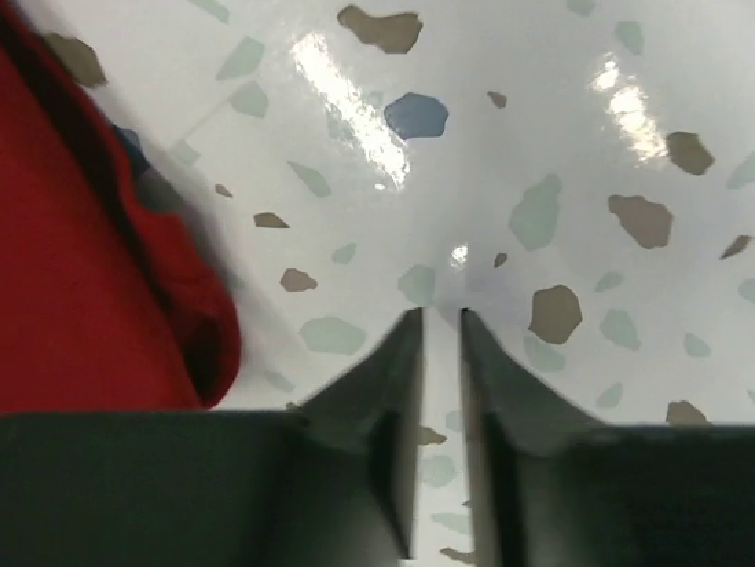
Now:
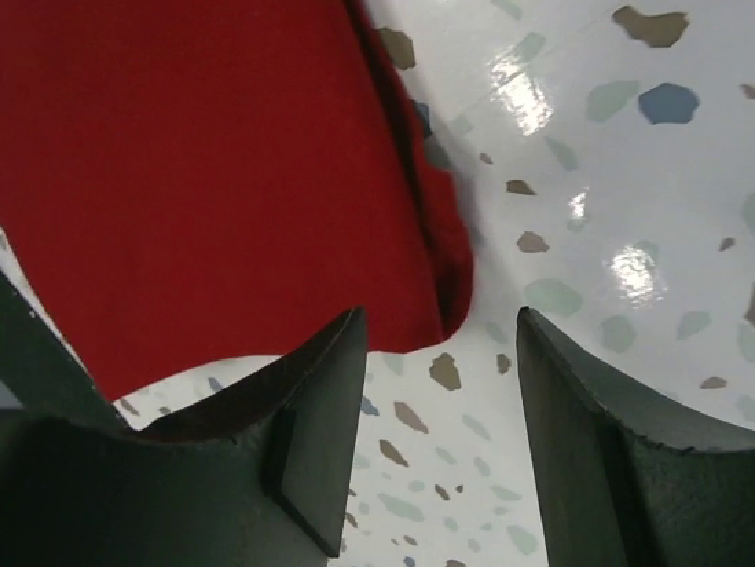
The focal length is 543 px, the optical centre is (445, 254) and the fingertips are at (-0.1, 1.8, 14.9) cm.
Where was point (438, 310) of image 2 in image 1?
[189, 379]
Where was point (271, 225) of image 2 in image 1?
out of view
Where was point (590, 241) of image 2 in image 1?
[361, 272]
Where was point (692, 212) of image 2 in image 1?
[461, 231]
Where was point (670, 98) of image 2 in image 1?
[418, 109]
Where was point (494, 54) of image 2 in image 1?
[206, 65]
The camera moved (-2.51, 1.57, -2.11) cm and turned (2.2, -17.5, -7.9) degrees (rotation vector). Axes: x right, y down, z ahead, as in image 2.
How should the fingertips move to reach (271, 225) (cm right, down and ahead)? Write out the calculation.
Match in image 1: out of view, so can't triangulate
Depth by eye ≈ 21.6 cm
Right of the camera = (x − centre x) × depth / focal length = (271 − 445) × 21.6 / 543 = -6.9 cm
Down from the camera = (y − centre y) × depth / focal length = (225 − 254) × 21.6 / 543 = -1.2 cm
From the fingertips = (right, down, depth) − fingertips = (-6.9, -1.2, 21.6) − (-0.1, 1.8, 14.9) = (-6.8, -3.0, 6.7) cm
Between the fingers? no
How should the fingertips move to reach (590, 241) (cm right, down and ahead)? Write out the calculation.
Match in image 1: (361, 272)
Lens distortion: small
Corrected for the turn = (361, 272) rotated by (-2.2, 17.5, 7.9) degrees = (524, 293)
Disparity in x = 524 − 590 = -66 px
Pixels from centre = 524 − 445 = 79 px
Depth = (focal length × move right − pixels from centre × move ahead) / disparity = (543 × (-2.51) − 79 × (-2.11)) / (-66) = (-1362.93 − (-166.69)) / (-66) = -1196.24 / (-66) = 18.1 cm
Right of the camera = (x − centre x) × depth / focal length = (590 − 445) × 18.1 / 543 = 4.8 cm
Down from the camera = (y − centre y) × depth / focal length = (241 − 254) × 18.1 / 543 = -0.4 cm
From the fingertips = (right, down, depth) − fingertips = (4.8, -0.4, 18.1) − (-0.1, 1.8, 14.9) = (4.9, -2.2, 3.2) cm
Between the fingers? no
